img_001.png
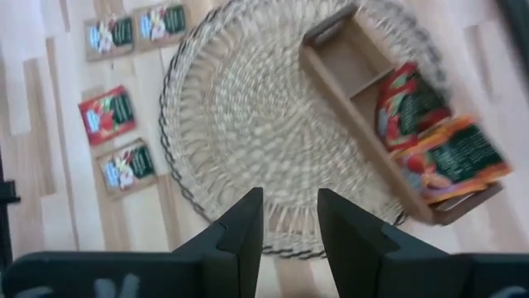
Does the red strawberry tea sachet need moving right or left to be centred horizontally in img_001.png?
Right
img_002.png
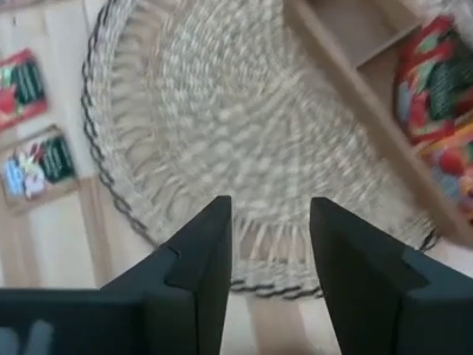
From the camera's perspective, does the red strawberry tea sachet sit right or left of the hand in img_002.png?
Left
